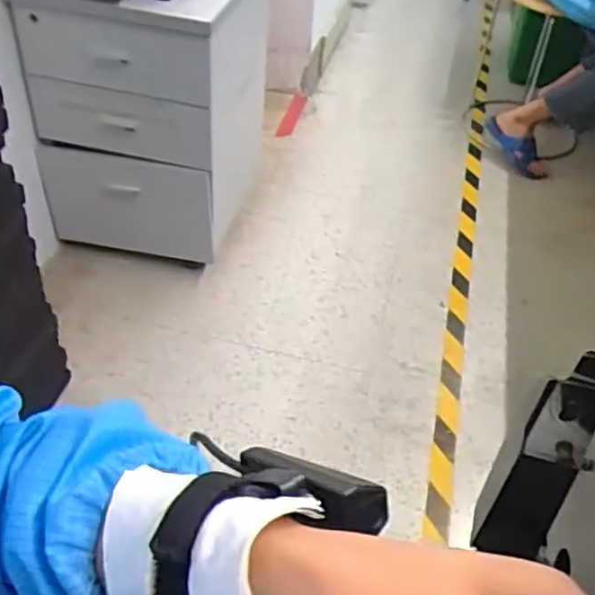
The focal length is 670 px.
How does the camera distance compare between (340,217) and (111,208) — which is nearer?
(111,208)

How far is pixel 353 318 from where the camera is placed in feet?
5.07

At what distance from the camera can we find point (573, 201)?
1945 millimetres

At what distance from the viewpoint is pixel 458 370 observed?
143.0 cm

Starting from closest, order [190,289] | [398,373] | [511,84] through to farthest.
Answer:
[398,373], [190,289], [511,84]

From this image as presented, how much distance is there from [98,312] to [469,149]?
136.5cm

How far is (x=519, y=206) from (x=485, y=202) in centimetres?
9.9

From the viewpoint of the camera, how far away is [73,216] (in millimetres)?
1567

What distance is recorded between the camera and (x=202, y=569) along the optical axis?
240 mm

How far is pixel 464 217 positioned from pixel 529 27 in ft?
2.55

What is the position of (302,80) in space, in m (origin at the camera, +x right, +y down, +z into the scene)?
(0.018, -0.801, 2.455)

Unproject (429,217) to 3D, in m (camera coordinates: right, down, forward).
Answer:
(0.368, -0.222, 1.866)

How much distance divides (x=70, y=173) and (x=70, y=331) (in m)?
0.36

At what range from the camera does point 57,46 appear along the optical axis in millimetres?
1324

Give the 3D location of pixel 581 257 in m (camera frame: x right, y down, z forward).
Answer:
(0.742, -0.104, 1.738)

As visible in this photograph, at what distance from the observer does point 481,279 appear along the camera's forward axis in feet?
5.34

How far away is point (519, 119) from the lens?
6.446 ft

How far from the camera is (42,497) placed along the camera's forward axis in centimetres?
31.5

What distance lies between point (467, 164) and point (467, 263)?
540 mm

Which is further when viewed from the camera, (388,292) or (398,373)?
(388,292)

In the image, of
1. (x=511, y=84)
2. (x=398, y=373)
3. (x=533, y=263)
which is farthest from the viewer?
(x=511, y=84)

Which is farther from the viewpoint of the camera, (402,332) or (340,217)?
(340,217)

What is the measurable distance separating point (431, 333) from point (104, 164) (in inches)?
32.26
